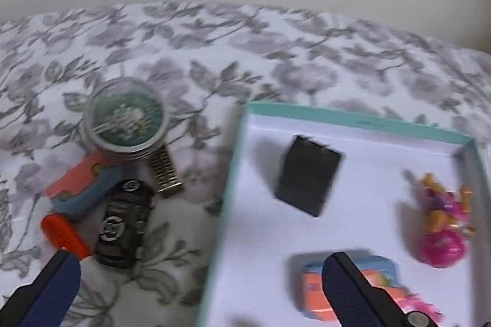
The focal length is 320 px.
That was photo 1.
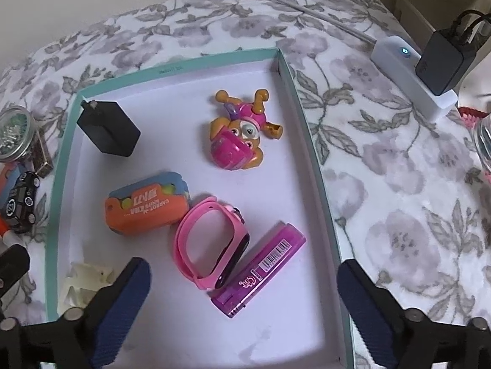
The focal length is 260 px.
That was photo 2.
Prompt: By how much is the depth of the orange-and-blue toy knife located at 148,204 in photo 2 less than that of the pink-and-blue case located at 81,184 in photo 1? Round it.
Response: 0.06m.

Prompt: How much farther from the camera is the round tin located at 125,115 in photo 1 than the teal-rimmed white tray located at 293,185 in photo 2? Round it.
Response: 0.04m.

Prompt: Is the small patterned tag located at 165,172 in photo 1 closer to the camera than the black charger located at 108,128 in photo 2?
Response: No.

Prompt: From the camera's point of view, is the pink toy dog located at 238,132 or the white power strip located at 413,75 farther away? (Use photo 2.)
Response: The white power strip.

